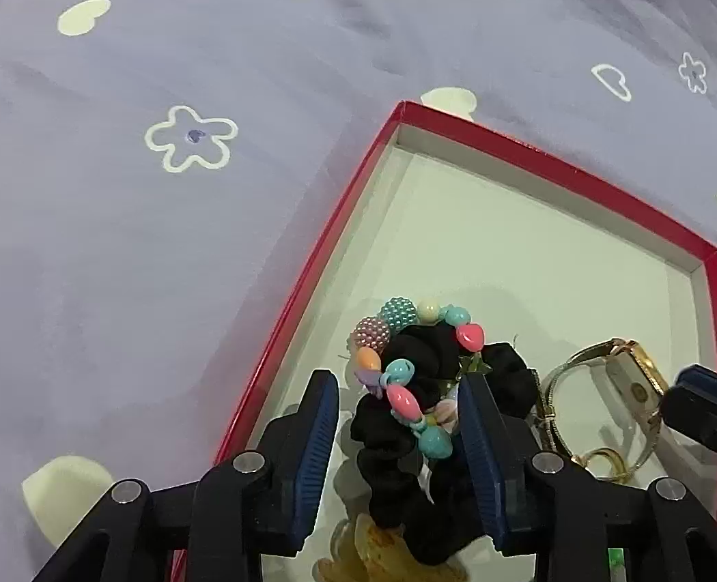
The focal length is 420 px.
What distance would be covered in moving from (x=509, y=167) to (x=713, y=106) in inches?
11.81

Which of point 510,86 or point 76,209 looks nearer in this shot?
point 76,209

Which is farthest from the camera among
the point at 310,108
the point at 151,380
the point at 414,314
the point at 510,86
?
the point at 510,86

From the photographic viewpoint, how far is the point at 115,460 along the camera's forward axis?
0.112m

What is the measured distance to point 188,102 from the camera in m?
0.175

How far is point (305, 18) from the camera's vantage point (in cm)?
21.1

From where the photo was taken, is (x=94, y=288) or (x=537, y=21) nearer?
(x=94, y=288)

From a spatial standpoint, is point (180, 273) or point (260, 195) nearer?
point (180, 273)

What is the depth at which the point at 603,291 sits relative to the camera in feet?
0.612

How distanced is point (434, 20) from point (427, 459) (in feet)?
0.823

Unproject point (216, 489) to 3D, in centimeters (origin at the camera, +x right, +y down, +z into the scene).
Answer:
(-2.8, 3.8, 7.2)

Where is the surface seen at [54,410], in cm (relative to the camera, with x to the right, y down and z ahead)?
(-10.5, 4.1, 11.2)

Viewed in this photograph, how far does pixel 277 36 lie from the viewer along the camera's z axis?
0.668ft

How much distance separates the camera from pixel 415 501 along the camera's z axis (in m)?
0.111

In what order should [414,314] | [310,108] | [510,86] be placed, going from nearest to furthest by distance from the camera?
[414,314] → [310,108] → [510,86]

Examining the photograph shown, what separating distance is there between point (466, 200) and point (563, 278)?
61mm

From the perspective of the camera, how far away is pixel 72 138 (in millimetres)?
153

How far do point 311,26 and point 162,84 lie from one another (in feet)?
0.307

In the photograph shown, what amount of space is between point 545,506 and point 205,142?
18.0 centimetres

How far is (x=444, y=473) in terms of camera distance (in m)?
0.120

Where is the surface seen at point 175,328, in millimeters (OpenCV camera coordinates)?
(-64, 13, 137)

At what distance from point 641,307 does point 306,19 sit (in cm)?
25.1

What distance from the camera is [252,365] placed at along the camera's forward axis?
14.0cm
